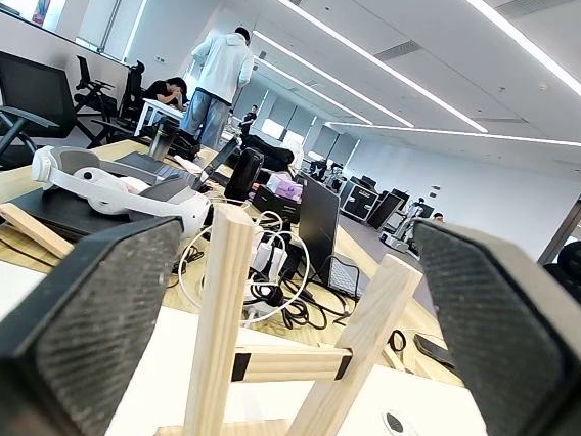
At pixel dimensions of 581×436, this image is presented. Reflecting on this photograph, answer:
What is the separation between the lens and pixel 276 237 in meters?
0.652

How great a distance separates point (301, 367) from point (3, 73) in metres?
1.710

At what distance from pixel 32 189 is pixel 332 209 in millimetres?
618

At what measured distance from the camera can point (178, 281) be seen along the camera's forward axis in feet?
1.732

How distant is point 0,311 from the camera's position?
0.322 metres

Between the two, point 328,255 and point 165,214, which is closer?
point 165,214

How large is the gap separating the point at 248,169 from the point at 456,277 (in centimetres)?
112.8

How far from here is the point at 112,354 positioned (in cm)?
6.5

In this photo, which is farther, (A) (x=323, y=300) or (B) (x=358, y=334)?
(A) (x=323, y=300)

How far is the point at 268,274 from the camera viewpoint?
2.002ft

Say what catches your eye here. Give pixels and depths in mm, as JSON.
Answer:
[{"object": "crossbar", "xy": [289, 364], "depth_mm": 231}, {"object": "headset", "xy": [105, 184], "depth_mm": 547}]

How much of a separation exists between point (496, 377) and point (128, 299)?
78 millimetres

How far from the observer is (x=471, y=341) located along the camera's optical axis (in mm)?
67

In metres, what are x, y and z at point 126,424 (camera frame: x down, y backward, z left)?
(0.183, -0.281, 0.146)

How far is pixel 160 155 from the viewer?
49.28 inches

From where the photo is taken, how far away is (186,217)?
1.836 ft

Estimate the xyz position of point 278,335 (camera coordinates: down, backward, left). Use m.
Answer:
(0.197, -0.523, 0.020)

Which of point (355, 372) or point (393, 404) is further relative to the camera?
point (393, 404)
